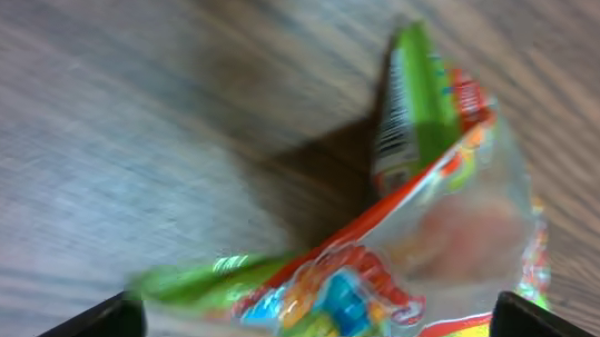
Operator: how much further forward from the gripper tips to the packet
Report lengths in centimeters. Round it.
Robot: 2 cm
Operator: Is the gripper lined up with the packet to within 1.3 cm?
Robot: no
